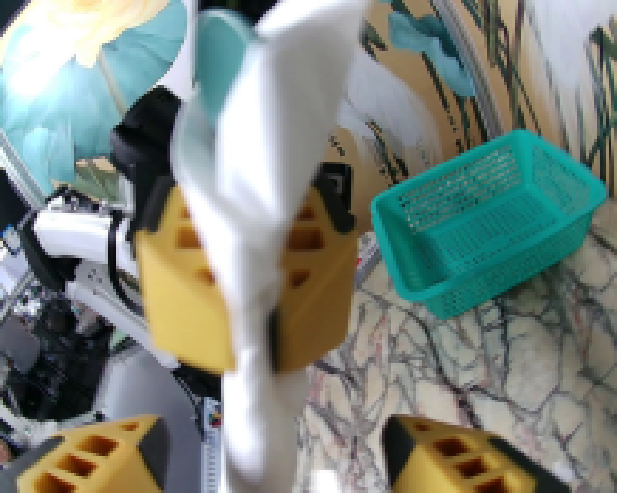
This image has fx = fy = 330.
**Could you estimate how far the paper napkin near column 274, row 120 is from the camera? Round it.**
6 cm

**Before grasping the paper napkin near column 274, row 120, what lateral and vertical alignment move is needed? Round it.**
left 0 cm, up 8 cm

